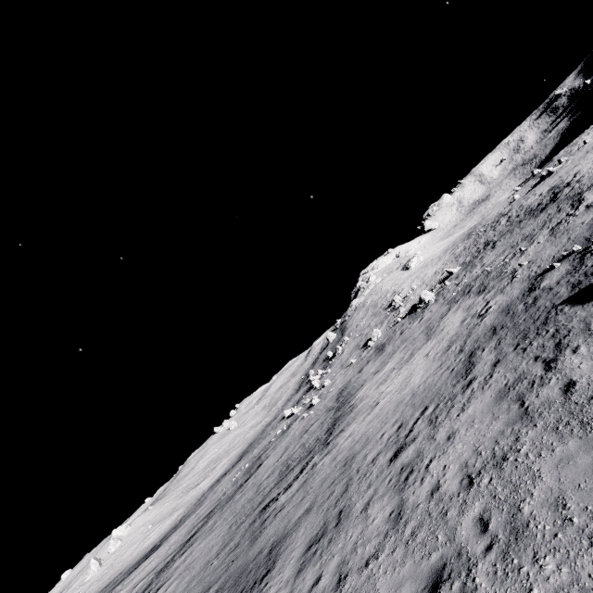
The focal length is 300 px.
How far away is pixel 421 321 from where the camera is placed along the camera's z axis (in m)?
29.9

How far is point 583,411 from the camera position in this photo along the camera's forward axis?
617cm

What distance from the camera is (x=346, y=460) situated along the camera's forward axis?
1403 cm

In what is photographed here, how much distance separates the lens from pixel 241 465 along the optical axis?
146 ft

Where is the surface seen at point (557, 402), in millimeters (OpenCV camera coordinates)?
(6113, 2487, 6949)

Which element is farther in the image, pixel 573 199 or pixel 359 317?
pixel 359 317

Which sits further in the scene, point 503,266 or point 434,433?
point 503,266

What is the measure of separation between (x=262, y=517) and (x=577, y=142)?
7498 cm

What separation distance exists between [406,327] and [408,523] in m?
28.7

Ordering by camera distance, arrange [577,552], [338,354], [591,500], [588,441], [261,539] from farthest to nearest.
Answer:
[338,354]
[261,539]
[588,441]
[591,500]
[577,552]

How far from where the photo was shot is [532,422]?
6996mm

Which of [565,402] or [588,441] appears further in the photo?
[565,402]

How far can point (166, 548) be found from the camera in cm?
3108

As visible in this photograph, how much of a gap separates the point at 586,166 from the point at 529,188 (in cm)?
2490

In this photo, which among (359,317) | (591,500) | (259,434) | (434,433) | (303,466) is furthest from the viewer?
(359,317)

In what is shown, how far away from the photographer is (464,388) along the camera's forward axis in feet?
36.9

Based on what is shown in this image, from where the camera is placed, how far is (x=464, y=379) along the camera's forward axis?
12.0m

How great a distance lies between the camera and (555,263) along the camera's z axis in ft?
49.0

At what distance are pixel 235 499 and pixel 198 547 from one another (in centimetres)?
466

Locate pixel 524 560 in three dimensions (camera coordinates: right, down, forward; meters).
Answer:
(3.55, 4.10, 4.61)

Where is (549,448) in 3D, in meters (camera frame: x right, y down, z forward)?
(5.14, 3.09, 6.01)

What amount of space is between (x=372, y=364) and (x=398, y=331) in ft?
23.9

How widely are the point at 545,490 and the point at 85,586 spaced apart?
79286 millimetres
